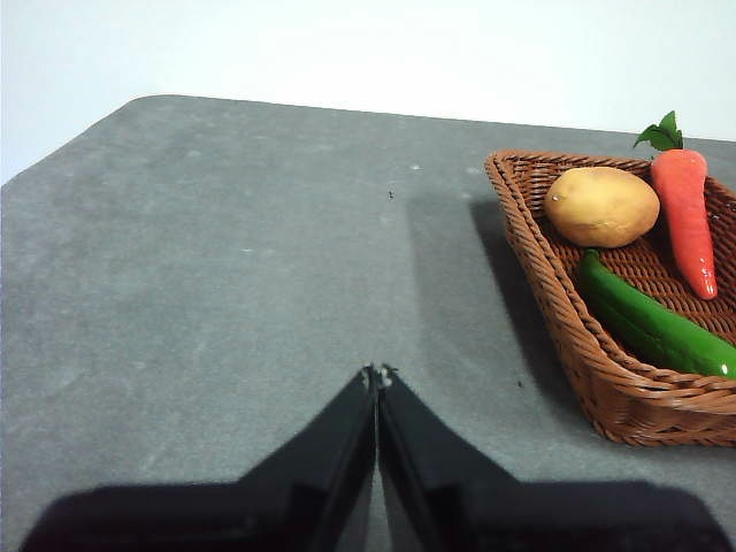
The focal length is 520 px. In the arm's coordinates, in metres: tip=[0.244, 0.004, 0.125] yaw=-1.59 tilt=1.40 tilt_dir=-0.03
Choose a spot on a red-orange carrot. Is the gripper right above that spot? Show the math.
Red-orange carrot: pixel (685, 219)
Where the gripper would land: below the picture
Gap right in the picture ≈ 0.233 m
Gap up in the picture ≈ 0.267 m
Picture right, in the arm's axes = (cos(yaw), sin(yaw)) = (cos(-1.59), sin(-1.59)) = (-0.019, -1.000)
Picture up, in the arm's axes = (-sin(yaw), cos(yaw)) = (1.000, -0.019)
Move = gap right * picture right + gap up * picture up = 0.233 * (-0.019, -1.000) + 0.267 * (1.000, -0.019) = (0.263, -0.238) m
Target = tip + move = (0.244, 0.004) + (0.263, -0.238) = (0.507, -0.234) m
Distance to move = sqrt(0.263^2 + (-0.238)^2) = 0.355 m
Lined up (within 0.02 m)? 0.355 >= 0.02, so no
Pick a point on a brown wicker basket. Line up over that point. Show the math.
Brown wicker basket: pixel (597, 367)
Where the gripper would land: below the picture
Gap right in the picture ≈ 0.100 m
Gap up in the picture ≈ 0.087 m
Picture right, in the arm's axes = (cos(yaw), sin(yaw)) = (cos(-1.59), sin(-1.59)) = (-0.019, -1.000)
Picture up, in the arm's axes = (-sin(yaw), cos(yaw)) = (1.000, -0.019)
Move = gap right * picture right + gap up * picture up = 0.100 * (-0.019, -1.000) + 0.087 * (1.000, -0.019) = (0.085, -0.102) m
Target = tip + move = (0.244, 0.004) + (0.085, -0.102) = (0.329, -0.098) m
Distance to move = sqrt(0.085^2 + (-0.102)^2) = 0.133 m
Lined up before the move (within 0.02 m)? 0.133 >= 0.02, so no
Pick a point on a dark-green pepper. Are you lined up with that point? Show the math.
Dark-green pepper: pixel (649, 323)
Where the gripper would land: below the picture
Gap right in the picture ≈ 0.159 m
Gap up in the picture ≈ 0.151 m
Picture right, in the arm's axes = (cos(yaw), sin(yaw)) = (cos(-1.59), sin(-1.59)) = (-0.019, -1.000)
Picture up, in the arm's axes = (-sin(yaw), cos(yaw)) = (1.000, -0.019)
Move = gap right * picture right + gap up * picture up = 0.159 * (-0.019, -1.000) + 0.151 * (1.000, -0.019) = (0.148, -0.162) m
Target = tip + move = (0.244, 0.004) + (0.148, -0.162) = (0.392, -0.158) m
Distance to move = sqrt(0.148^2 + (-0.162)^2) = 0.219 m
Lined up (within 0.02 m)? 0.219 >= 0.02, so no
